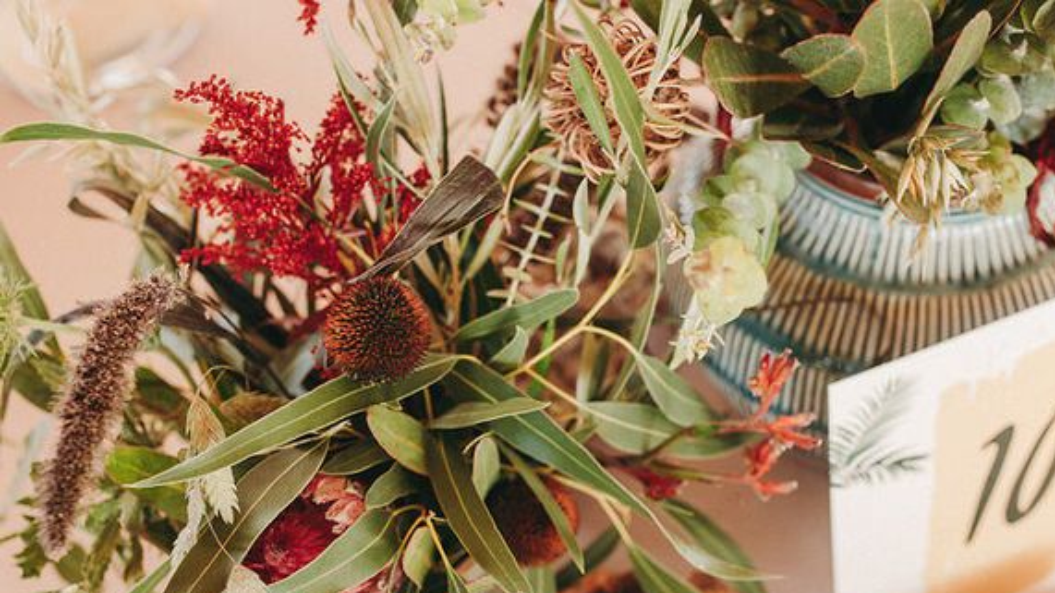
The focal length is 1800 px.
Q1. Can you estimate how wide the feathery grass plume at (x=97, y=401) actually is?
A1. 18 mm

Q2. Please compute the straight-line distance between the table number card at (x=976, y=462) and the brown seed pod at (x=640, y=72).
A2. 233 mm

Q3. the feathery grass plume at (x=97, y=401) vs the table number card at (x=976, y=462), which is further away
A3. The table number card

